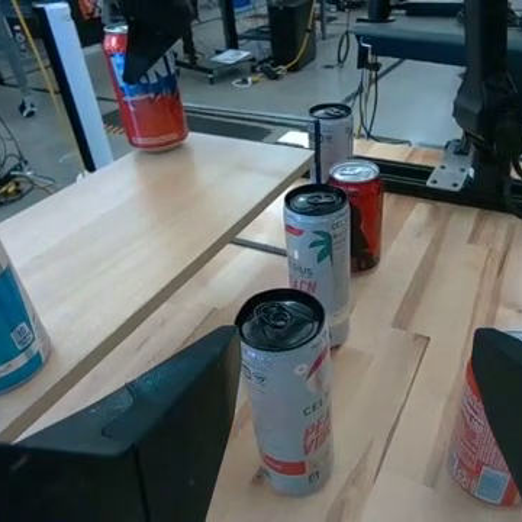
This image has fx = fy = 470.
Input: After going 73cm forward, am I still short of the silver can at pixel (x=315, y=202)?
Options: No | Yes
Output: No
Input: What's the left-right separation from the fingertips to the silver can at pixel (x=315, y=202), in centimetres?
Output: 1.1cm to the left
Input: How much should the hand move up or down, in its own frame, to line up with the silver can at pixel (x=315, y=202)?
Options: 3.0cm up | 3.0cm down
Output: 3.0cm down
